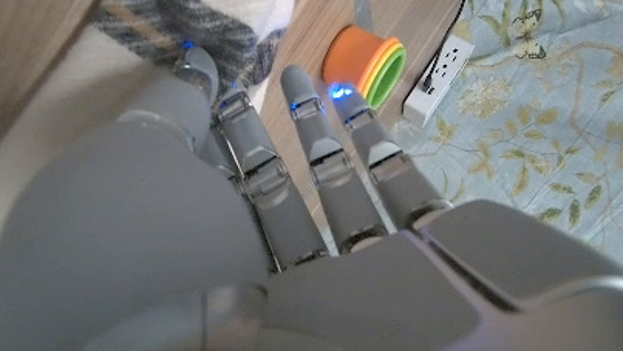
[request] What's the depth of the spot at (592, 198) in this frame? A rough figure will do.
[reply] About 24 inches from the camera.
[request] Depth to the spot at (563, 23), please. A rough figure will do.
[reply] I'd say 26 inches.
[request] Camera distance of the spot at (595, 234)? A rough figure will do.
[reply] 24 inches or so.
[request] Check whether the distance from the camera to the spot at (551, 147) is below 56 inches.
[reply] Yes.
